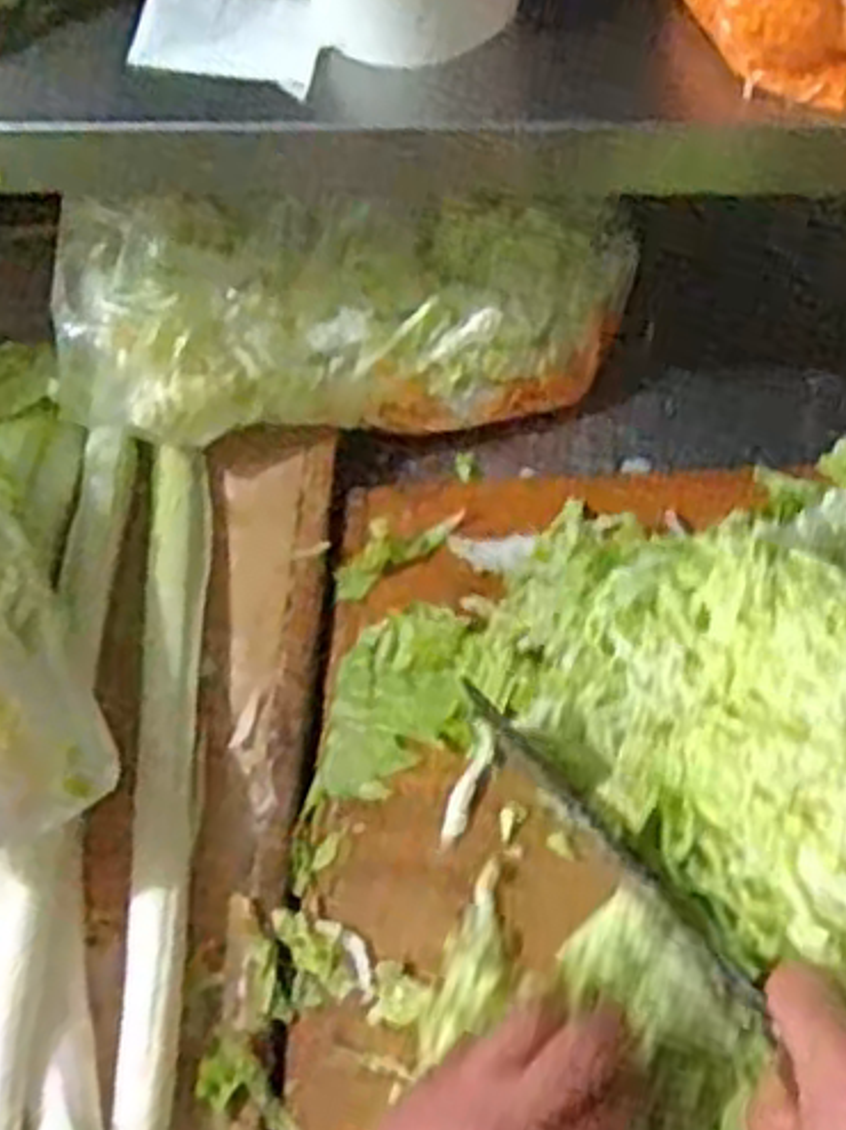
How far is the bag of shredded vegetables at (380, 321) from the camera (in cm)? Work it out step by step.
Endpoints: (53, 318), (622, 318)
Actual size ≈ 30.8 cm
Size in the image = 622 - 53 = 569 px
Focal length ≈ 1330 px
Depth = focal length · actual size / size in the image = 1330 · 30.8 / 569 = 72.0 cm
